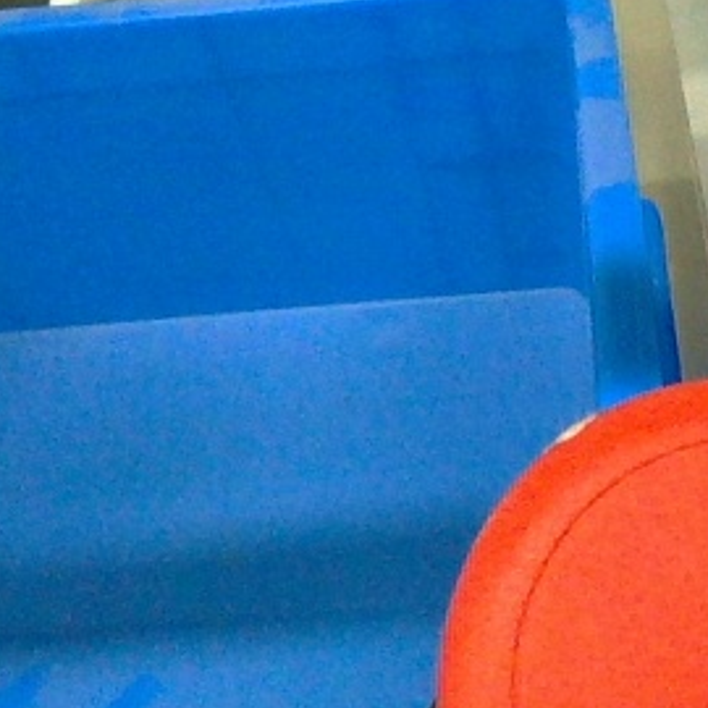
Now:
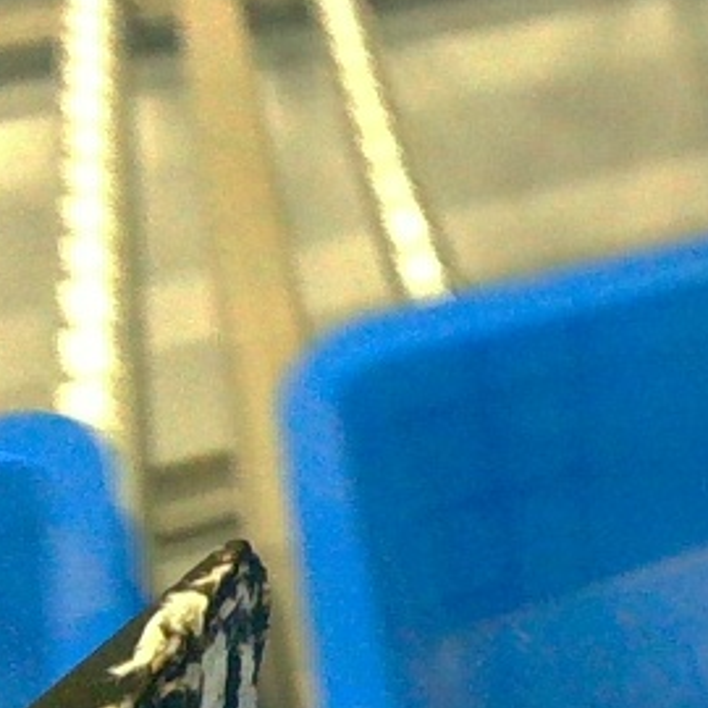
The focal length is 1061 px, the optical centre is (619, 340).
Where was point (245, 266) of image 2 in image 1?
[628, 8]
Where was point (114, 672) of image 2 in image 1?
on the gripper
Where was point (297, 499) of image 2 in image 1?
out of view
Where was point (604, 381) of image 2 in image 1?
out of view
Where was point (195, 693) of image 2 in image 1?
on the gripper
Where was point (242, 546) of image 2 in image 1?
on the gripper
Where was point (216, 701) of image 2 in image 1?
on the gripper
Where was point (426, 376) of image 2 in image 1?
out of view
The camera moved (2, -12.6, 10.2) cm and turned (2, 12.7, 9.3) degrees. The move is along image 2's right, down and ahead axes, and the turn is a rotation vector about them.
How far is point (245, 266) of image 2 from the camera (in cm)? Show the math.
Same point in image 1: (628, 8)
Lens distortion: small
Corrected for the turn = (628, 8) rotated by (-2, -12.7, -9.3) degrees = (339, 62)
Shift in y = 62 - 266 = -204 px
Pixels from centre = 62 - 340 = -278 px
Depth = (focal length × move down - pixels from centre × move ahead) / shift = (1061 × (-12.6) - (-278) × 10.2) / (-204) = (-13368.6 - (-2835.6)) / (-204) = -10533 / (-204) = 51.6 cm
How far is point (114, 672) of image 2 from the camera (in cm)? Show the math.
Same point in image 1: it moves with the camera, so can't triangulate
Depth by eye ≈ 7.7 cm
